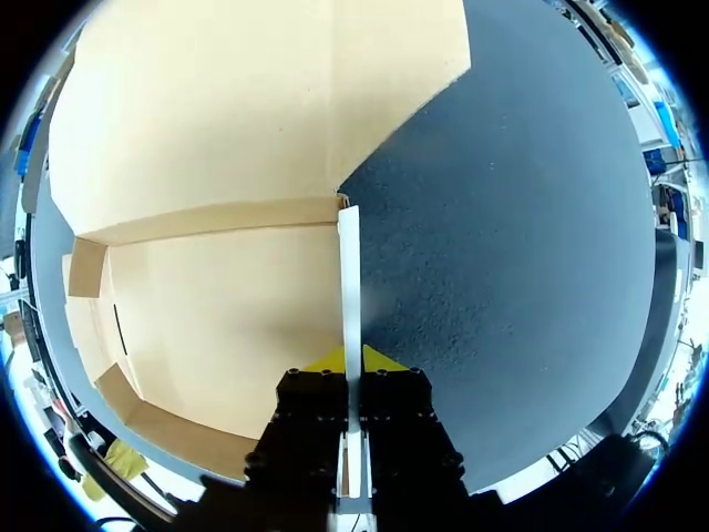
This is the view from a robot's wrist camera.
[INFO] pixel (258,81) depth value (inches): 4
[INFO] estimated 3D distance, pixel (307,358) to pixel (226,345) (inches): 2
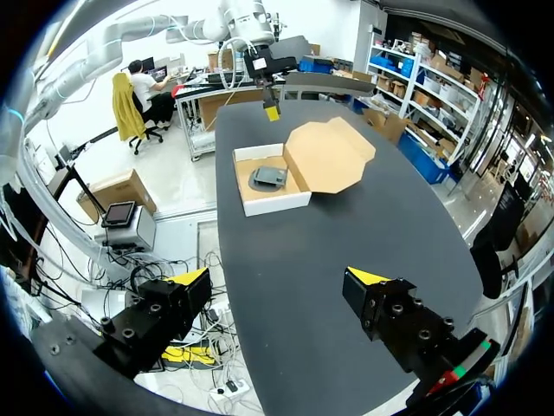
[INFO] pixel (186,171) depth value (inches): 63
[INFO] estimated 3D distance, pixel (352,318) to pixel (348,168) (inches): 12
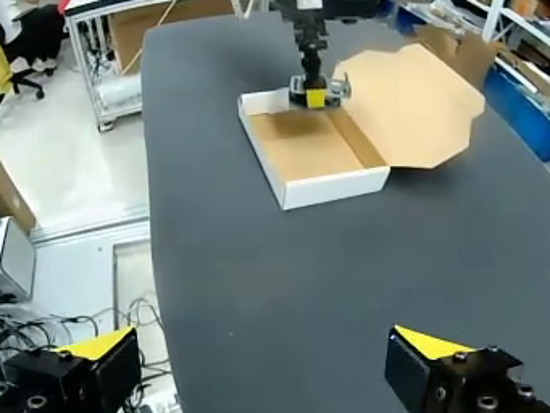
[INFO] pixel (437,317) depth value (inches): 13
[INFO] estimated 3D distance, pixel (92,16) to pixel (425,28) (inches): 85
